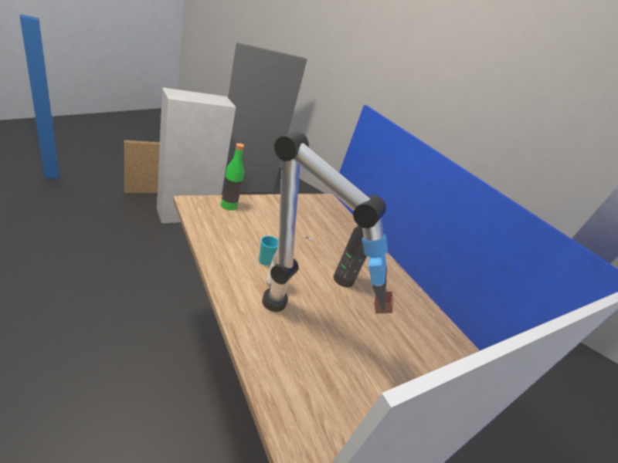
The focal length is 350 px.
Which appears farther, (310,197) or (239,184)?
(310,197)

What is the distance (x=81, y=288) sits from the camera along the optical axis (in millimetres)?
1994

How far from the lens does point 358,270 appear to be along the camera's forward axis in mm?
1316

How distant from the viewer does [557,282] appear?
3.450 feet

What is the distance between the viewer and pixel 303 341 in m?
1.092

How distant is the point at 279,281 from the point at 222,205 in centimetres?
62.1

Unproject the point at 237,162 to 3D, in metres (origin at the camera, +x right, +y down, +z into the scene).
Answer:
(-0.298, -0.288, 1.449)

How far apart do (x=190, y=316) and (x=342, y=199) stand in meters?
1.522

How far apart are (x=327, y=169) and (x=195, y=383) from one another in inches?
55.13

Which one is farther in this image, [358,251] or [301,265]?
[301,265]

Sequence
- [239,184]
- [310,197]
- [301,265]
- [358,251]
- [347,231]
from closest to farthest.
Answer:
[358,251] < [301,265] < [239,184] < [347,231] < [310,197]

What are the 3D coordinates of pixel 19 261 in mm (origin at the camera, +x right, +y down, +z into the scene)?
(-1684, 178, 2024)

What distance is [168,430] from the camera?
1.538 metres

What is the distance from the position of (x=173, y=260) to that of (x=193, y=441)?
119.4 centimetres

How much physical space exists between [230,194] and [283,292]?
581mm

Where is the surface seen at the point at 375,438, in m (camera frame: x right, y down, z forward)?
(0.098, 0.306, 0.514)

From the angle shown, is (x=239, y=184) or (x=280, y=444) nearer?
(x=280, y=444)

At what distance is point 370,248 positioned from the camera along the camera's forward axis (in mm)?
893

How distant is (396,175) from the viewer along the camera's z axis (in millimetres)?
1568

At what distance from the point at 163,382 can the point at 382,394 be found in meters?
1.576

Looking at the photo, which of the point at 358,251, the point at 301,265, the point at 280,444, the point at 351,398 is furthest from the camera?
the point at 301,265

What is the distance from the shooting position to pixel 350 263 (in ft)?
4.244

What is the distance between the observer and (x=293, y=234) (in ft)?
3.364
